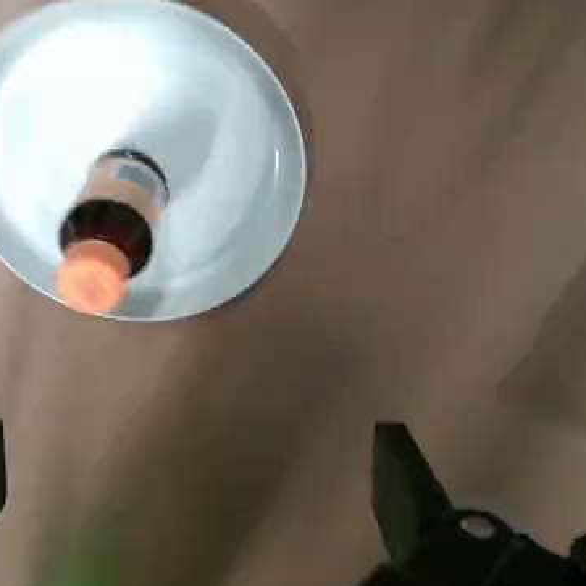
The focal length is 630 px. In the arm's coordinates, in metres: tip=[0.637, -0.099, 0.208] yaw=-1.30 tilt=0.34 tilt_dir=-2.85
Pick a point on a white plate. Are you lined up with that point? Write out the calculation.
White plate: at (102, 70)
Where the gripper would land: (212, 151)
Error right in the picture ≈ -0.054 m
Error up in the picture ≈ 0.045 m
Picture right, in the arm's axes = (cos(yaw), sin(yaw)) = (cos(-1.30), sin(-1.30)) = (0.267, -0.964)
Picture up, in the arm's axes = (-sin(yaw), cos(yaw)) = (0.964, 0.267)
Move = error right · picture right + error up · picture up = -0.054 · (0.267, -0.964) + 0.045 · (0.964, 0.267) = (0.029, 0.064) m
Goal = tip + move = (0.637, -0.099) + (0.029, 0.064) = (0.666, -0.035) m
Distance to move = √(0.029² + 0.064²) = 0.070 m
Lined up (within 0.02 m)? 0.070 ≥ 0.02, so no
